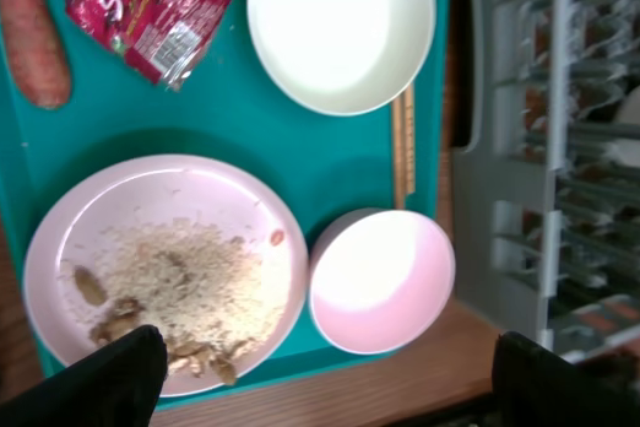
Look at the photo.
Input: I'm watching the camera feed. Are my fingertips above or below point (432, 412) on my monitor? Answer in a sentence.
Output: The fingertips appear above point (432, 412) in the picture.
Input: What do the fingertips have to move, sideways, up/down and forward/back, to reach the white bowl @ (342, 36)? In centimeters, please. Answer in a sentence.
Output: Move 0.8 centimeters right, 5.8 centimeters up and 21.6 centimeters forward.
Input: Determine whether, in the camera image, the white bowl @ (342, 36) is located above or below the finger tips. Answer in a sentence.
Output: In the camera image, the white bowl @ (342, 36) is above the finger tips.
